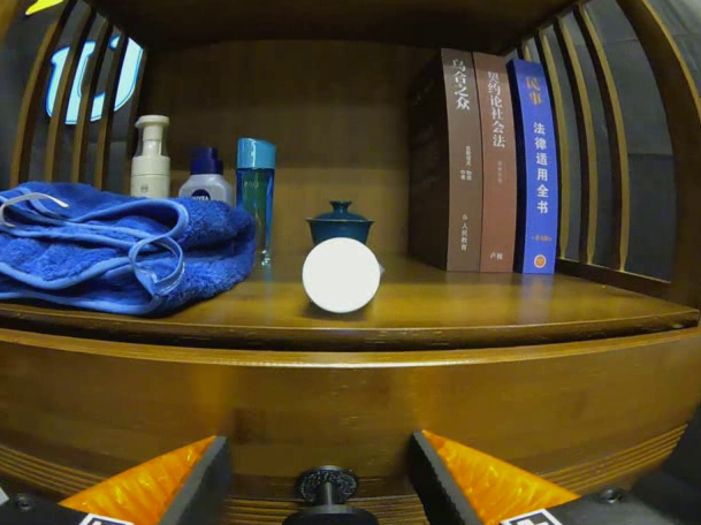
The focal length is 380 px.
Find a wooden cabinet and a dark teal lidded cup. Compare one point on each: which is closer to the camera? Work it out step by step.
Wooden cabinet: pixel (312, 400), depth ≈ 13.0 cm
Dark teal lidded cup: pixel (340, 223), depth ≈ 37.1 cm
Compare the depths: 13.0 < 37.1
Closer to the camera: wooden cabinet
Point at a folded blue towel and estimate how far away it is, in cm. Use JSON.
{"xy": [105, 250], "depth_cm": 16.4}
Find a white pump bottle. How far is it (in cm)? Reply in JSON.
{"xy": [150, 158], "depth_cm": 34.2}
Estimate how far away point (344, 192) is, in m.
0.481
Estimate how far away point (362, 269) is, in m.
0.177
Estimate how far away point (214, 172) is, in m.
0.371
